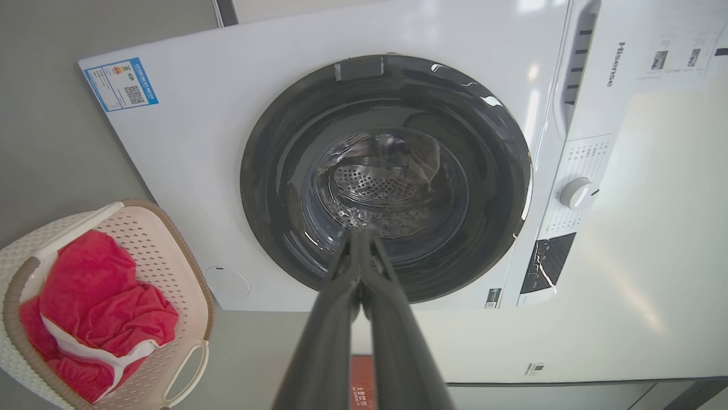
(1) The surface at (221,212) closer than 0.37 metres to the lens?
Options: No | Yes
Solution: No
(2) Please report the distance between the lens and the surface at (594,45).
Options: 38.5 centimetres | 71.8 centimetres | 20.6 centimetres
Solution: 38.5 centimetres
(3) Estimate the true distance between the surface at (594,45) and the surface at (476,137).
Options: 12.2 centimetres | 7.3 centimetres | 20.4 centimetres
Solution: 20.4 centimetres
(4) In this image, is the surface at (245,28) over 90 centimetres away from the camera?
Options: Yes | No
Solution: No
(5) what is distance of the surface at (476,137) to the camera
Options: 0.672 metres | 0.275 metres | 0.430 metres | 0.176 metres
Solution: 0.430 metres
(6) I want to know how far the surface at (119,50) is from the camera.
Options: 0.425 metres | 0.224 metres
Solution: 0.425 metres
